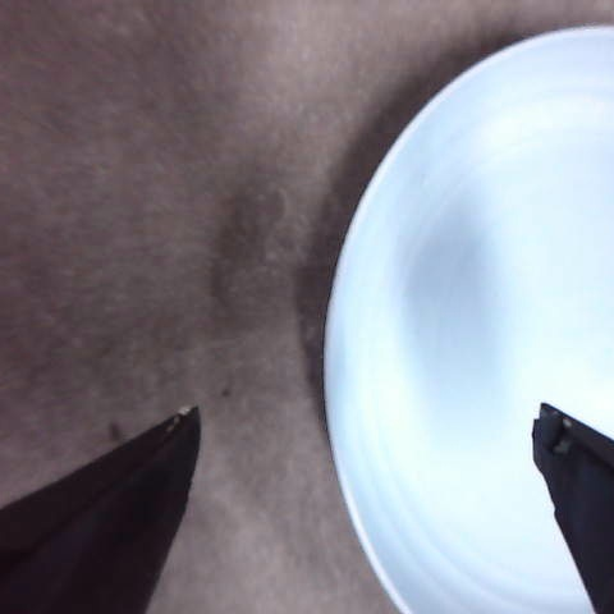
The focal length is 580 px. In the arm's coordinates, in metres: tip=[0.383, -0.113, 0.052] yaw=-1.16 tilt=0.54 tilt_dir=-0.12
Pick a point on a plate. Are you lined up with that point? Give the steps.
Plate: pixel (550, 308)
Spot straight below the gripper: (341, 416)
Offset right in the picture ≈ 0.074 m
Offset up in the picture ≈ 0.032 m
Picture right, in the arm's axes = (cos(yaw), sin(yaw)) = (cos(-1.16), sin(-1.16)) = (0.399, -0.917)
Picture up, in the arm's axes = (-sin(yaw), cos(yaw)) = (0.917, 0.399)
Move = offset right * picture right + offset up * picture up = 0.074 * (0.399, -0.917) + 0.032 * (0.917, 0.399) = (0.059, -0.055) m
New position = tip + move = (0.383, -0.113) + (0.059, -0.055) = (0.442, -0.168) m
Distance to move = sqrt(0.059^2 + (-0.055)^2) = 0.081 m
Lined up (within 0.02 m)? 0.081 >= 0.02, so no
